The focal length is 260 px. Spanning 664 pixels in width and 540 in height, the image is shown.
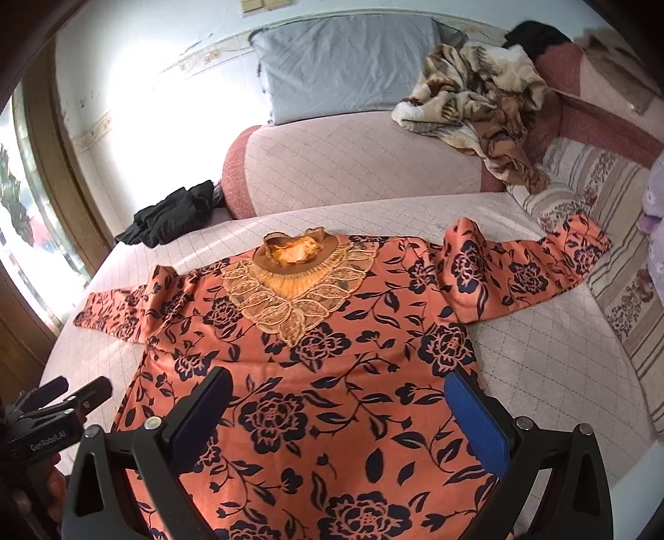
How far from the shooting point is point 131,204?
2.817 ft

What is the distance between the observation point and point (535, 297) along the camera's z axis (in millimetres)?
292

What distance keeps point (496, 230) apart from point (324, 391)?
0.426m

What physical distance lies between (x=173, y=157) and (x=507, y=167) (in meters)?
1.125

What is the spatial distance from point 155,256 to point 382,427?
64.4 centimetres

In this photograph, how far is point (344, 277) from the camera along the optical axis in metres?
0.381

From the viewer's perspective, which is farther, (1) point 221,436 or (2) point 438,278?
(2) point 438,278

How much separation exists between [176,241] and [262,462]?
0.588 metres

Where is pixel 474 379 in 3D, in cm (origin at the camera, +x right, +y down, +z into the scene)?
(14.2, 9.2, 22.5)

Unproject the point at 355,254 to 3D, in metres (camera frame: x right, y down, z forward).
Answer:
(0.030, -0.057, 0.413)

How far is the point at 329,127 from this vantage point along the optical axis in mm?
554

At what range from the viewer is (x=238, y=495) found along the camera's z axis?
16.8 centimetres

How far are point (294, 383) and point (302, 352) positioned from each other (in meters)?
0.048

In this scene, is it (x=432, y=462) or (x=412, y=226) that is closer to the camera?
(x=432, y=462)

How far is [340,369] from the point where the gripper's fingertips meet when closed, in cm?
13.7

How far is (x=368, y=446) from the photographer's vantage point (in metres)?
0.199

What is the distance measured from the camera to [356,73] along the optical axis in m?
0.516

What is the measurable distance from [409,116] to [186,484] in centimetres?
75.8

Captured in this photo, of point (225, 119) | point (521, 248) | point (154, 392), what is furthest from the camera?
point (225, 119)

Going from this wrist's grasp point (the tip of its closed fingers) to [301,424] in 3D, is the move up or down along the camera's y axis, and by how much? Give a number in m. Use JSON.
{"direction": "down", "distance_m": 0.093}

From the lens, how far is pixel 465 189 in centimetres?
57.1

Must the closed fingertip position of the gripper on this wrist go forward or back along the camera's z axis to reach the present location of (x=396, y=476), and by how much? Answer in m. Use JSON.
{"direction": "forward", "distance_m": 0.045}

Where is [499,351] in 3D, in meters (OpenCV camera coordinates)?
(0.192, 0.073, 0.254)

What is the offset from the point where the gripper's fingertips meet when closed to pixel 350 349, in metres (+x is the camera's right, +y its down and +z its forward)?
(0.014, 0.032, 0.160)

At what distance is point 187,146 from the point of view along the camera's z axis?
73.0 centimetres

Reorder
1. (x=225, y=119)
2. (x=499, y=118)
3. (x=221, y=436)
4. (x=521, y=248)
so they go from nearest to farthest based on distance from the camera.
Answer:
(x=221, y=436) < (x=521, y=248) < (x=499, y=118) < (x=225, y=119)

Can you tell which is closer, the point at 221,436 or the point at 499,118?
the point at 221,436
